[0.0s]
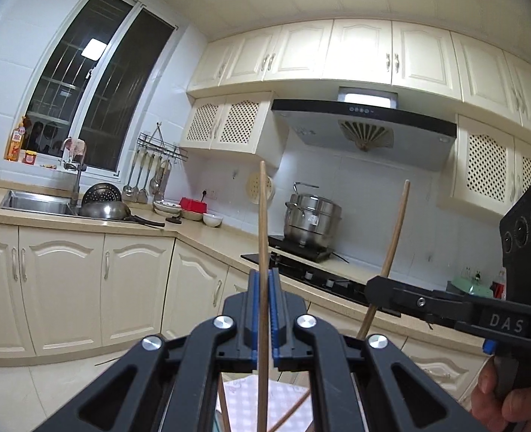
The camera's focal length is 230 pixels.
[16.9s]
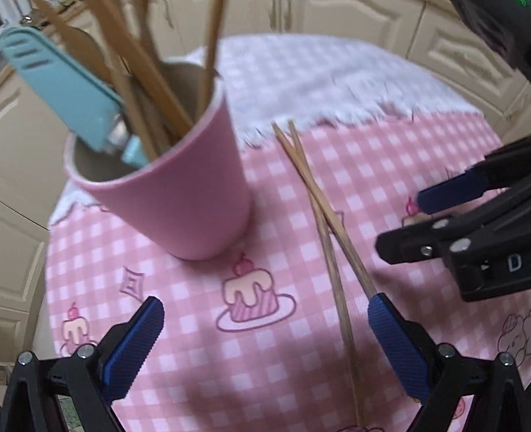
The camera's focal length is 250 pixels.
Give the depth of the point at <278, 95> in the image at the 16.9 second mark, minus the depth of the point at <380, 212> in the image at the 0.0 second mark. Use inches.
-40.2 inches
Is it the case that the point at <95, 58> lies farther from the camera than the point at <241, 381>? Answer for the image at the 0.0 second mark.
yes
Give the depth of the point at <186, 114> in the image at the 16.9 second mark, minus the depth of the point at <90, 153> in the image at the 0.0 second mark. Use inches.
-42.5 inches
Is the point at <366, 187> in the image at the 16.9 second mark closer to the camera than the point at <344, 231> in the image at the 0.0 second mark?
yes
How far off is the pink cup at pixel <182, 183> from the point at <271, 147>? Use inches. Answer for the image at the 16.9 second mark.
5.3 inches
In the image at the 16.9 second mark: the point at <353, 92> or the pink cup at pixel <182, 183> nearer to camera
the pink cup at pixel <182, 183>
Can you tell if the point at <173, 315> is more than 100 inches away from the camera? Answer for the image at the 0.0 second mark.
no
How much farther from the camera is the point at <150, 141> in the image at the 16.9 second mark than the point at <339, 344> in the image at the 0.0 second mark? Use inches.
1.8 inches
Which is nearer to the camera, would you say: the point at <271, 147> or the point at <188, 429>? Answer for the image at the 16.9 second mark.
the point at <188, 429>
